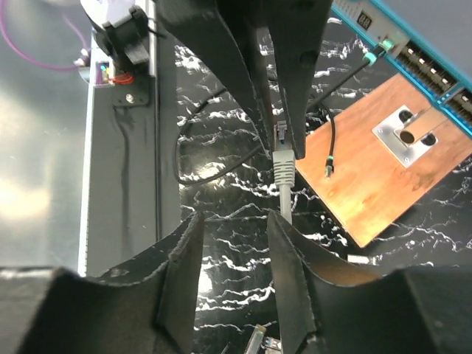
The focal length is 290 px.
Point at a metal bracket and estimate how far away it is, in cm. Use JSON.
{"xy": [407, 154], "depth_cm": 56.1}
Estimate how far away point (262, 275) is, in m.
0.49
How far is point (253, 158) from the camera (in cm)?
55.4
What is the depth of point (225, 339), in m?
0.46
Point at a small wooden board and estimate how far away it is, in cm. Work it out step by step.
Location: (371, 189)
Endpoints: (344, 111), (419, 198)
Span in pixels = sqrt((419 - 344)^2 + (198 - 111)^2) = 115 px
Physical span ≈ 21.9 cm
Depth = focal length * physical span / span in pixels = 290 * 21.9 / 115 = 55.2 cm
